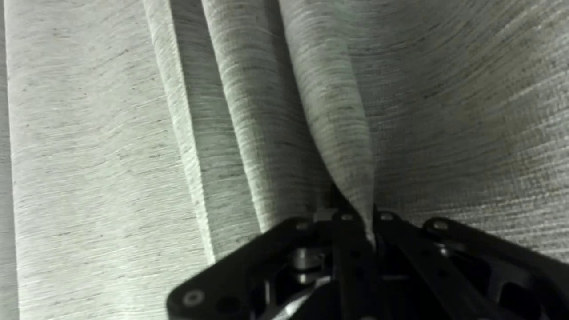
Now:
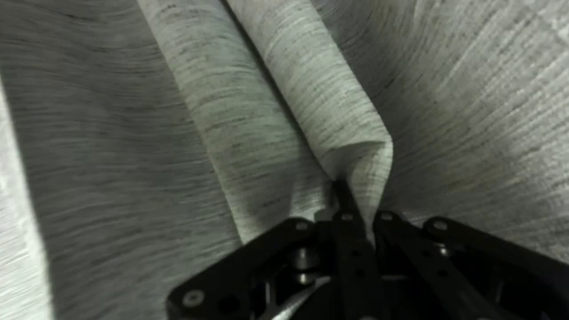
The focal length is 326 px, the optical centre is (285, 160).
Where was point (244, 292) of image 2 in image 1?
on the gripper
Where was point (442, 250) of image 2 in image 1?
on the gripper
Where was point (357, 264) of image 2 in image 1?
on the gripper
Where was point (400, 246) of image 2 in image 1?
on the gripper
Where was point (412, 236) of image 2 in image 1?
on the gripper
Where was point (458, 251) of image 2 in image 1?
on the gripper
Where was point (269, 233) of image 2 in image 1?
on the gripper
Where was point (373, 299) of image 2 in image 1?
on the gripper
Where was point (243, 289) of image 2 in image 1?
on the gripper
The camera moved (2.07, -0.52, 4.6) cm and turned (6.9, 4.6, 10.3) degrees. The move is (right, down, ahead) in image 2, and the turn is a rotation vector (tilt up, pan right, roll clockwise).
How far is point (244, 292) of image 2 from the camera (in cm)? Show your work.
In image 1: it moves with the camera, so can't triangulate
Depth by eye ≈ 9.0 cm
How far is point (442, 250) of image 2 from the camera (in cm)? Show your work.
In image 1: it moves with the camera, so can't triangulate
Depth by eye ≈ 11.1 cm
